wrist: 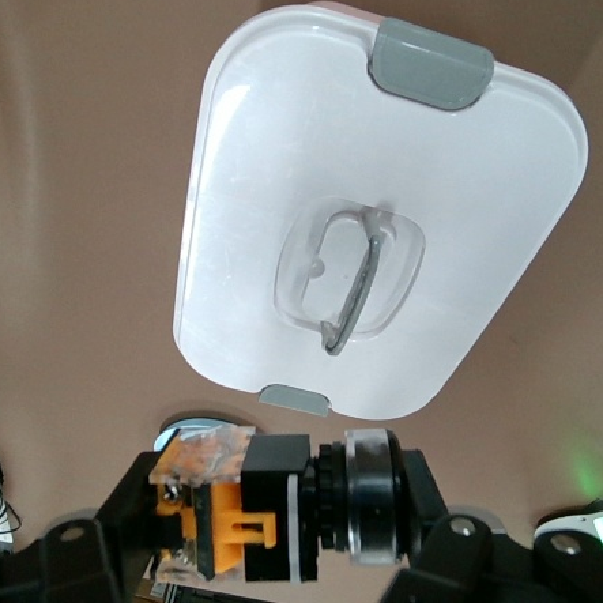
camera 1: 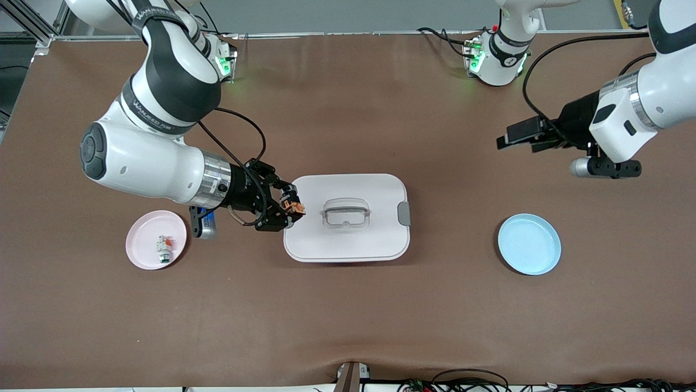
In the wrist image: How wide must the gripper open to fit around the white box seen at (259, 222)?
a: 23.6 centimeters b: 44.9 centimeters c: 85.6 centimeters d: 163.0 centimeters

a

